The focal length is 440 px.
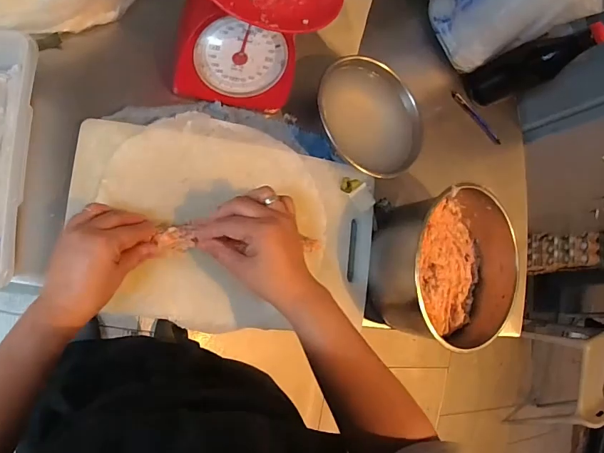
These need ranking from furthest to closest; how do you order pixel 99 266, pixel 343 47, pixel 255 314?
pixel 343 47, pixel 255 314, pixel 99 266

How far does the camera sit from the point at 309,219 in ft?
1.753

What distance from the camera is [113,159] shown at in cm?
43.6

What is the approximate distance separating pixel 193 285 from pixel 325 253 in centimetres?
16.8

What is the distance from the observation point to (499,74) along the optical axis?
2.262 feet

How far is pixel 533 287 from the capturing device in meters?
2.297

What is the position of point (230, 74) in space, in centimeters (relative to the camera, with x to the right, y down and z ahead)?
(-7.6, -18.0, 49.3)

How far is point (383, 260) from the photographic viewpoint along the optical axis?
1.870 feet

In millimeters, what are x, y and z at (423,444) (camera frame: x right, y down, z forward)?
(130, 198, 372)

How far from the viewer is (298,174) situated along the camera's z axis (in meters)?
0.533

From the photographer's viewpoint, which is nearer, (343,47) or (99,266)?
(99,266)

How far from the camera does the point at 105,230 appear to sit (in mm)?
356

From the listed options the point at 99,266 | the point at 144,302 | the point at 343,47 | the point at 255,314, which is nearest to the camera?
the point at 99,266

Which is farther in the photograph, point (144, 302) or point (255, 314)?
point (255, 314)

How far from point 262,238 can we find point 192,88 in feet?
0.703

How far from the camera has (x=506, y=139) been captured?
0.760m

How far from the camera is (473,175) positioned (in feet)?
2.303

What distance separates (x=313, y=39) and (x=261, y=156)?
214 millimetres

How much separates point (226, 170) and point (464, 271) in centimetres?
35.9

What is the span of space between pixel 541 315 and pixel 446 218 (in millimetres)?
1958

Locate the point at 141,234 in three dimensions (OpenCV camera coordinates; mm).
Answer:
(-159, 8, 413)

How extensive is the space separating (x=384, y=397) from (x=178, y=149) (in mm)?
336
